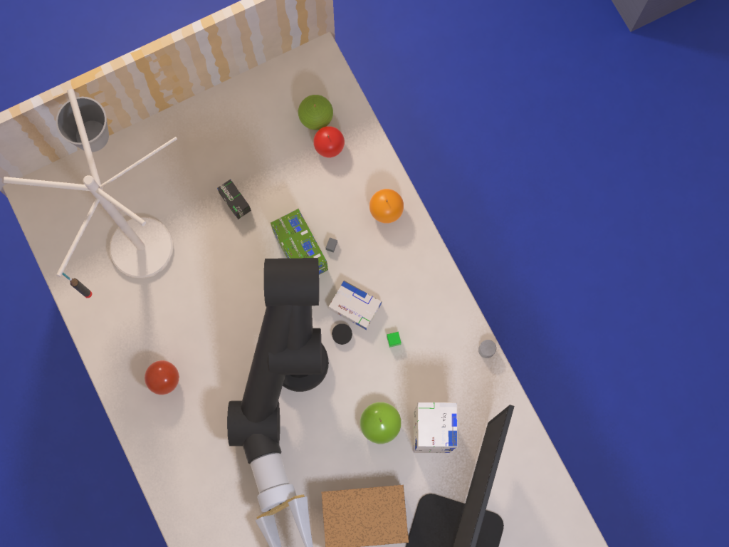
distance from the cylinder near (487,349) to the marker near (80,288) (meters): 0.79
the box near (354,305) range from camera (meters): 2.26
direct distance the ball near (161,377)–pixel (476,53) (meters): 1.36
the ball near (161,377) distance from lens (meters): 2.19
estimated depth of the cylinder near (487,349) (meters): 2.24
